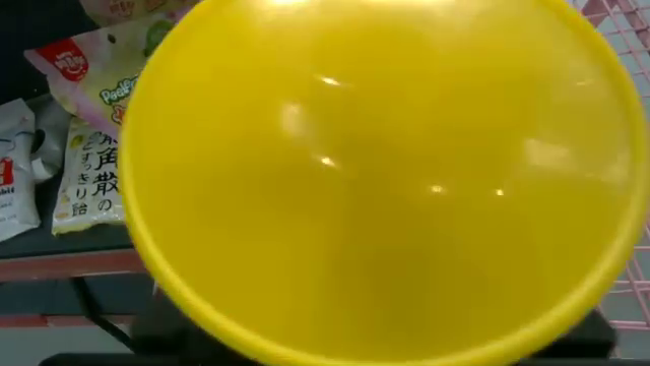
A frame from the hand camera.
Q1. Work out how far the point at <30, 276> is from the point at <18, 351>. (Unit: centimetres) Number only.
A1. 72.4

Q2. Give the depth of the point at <18, 351> relative to the camera. (Unit: centimetres) Number only.
A2. 95.2

Q3. Distance of the point at <57, 345> from the lens in centimetres? Number only.
A3. 92.0

Q4. How far away does the point at <127, 79> sit from the point where this was shot in centimetres? Number only.
A4. 30.2

Q5. The point at <30, 276> vs the point at <102, 104>: how much deeper into the scene is the first in centimetres? Number only.
A5. 17.3

Q6. How much distance lies between the point at <102, 104> and the point at <55, 69>, point to point in centimetres? Number only.
A6. 5.1

